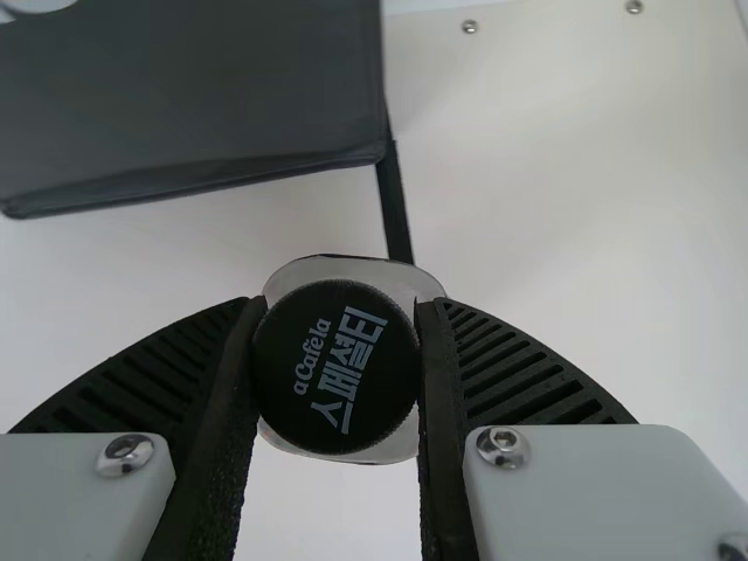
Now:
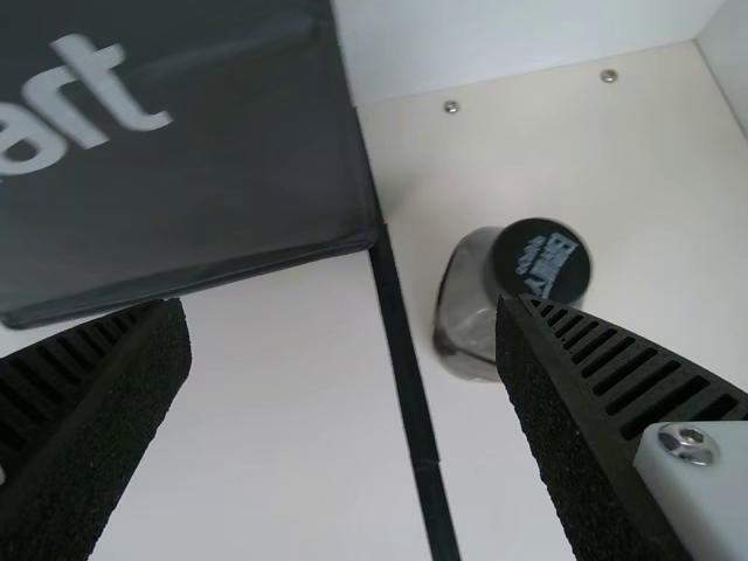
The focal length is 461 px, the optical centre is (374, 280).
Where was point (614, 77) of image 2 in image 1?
[639, 9]
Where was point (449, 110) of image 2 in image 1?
[467, 29]
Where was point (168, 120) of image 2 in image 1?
out of view
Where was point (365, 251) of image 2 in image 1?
[372, 165]
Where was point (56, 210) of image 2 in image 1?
[66, 72]
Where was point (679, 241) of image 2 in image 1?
[684, 179]
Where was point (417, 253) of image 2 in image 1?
[424, 171]
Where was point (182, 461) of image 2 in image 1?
hidden
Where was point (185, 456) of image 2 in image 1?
hidden
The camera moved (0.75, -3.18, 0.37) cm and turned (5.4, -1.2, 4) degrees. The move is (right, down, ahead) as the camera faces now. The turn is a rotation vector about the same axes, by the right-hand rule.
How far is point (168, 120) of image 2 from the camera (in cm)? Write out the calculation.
Same point in image 1: out of view, so can't triangulate
Estimated depth ≈ 17.8 cm
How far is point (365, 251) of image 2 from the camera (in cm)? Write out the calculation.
Same point in image 1: (372, 165)
Lens distortion: small
Corrected for the turn = (372, 165) rotated by (-5.4, 1.2, -4) degrees = (375, 210)
Shift in y = 210 - 251 = -41 px
Pixels from centre = 210 - 280 = -70 px
Depth = (focal length · move down - pixels from centre · move ahead) / shift = (461 · (-3.18) - (-70) · 0.37) / (-41) = (-1465.98 - (-25.9)) / (-41) = -1440.08 / (-41) = 35.1 cm
